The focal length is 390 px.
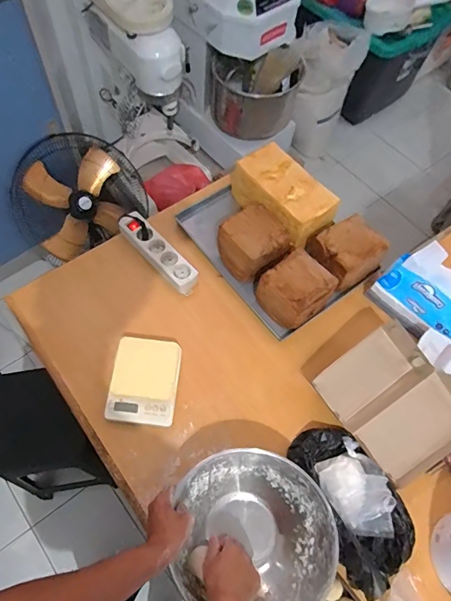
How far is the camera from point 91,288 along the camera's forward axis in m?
0.833

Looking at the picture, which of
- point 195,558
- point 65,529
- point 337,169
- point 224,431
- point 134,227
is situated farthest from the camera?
point 337,169

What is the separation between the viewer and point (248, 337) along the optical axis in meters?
0.831

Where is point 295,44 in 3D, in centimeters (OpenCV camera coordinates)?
(26.1, -99.1, 174.2)

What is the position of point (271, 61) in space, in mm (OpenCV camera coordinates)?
(156, -877, 1635)

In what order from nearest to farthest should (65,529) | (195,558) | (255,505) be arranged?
(195,558)
(255,505)
(65,529)

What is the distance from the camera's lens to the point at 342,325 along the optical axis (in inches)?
33.95

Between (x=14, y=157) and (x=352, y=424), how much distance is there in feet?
4.429

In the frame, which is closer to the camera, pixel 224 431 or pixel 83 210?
pixel 224 431

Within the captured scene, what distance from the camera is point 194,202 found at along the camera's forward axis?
982 millimetres

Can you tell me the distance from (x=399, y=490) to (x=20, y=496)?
1205mm

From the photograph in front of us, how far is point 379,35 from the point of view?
188.4 centimetres

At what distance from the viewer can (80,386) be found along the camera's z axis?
0.731m

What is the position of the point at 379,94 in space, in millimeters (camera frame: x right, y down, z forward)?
(699, -933, 2064)

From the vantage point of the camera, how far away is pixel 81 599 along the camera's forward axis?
0.398 m

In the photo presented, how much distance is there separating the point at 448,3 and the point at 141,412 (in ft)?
6.996

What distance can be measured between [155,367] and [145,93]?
1.094 m

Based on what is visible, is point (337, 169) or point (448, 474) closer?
point (448, 474)

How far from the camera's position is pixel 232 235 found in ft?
2.680

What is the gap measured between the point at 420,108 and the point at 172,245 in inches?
76.02

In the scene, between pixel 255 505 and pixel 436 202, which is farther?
pixel 436 202

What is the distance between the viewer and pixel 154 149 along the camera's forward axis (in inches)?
71.03

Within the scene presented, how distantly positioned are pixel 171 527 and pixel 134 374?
0.308 metres
